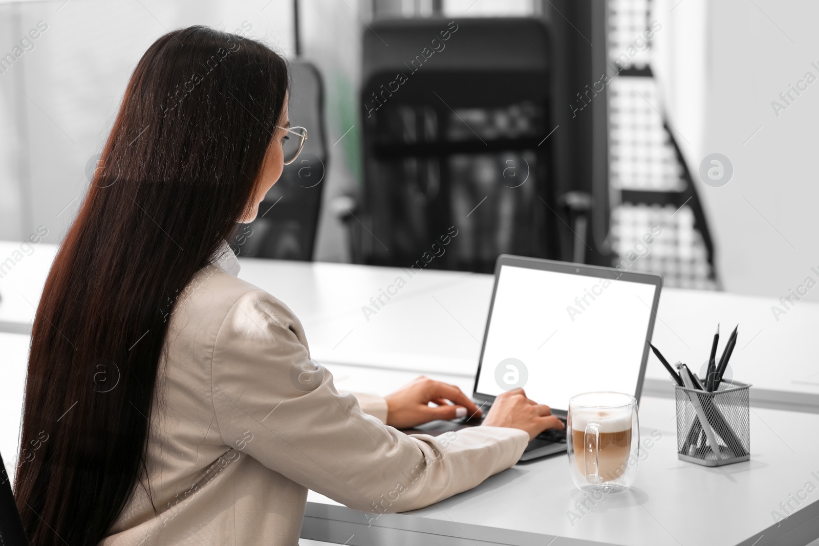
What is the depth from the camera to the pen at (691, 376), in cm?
316.5
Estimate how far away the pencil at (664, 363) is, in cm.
318.2
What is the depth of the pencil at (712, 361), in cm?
316.4
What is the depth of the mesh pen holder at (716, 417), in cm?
314.4
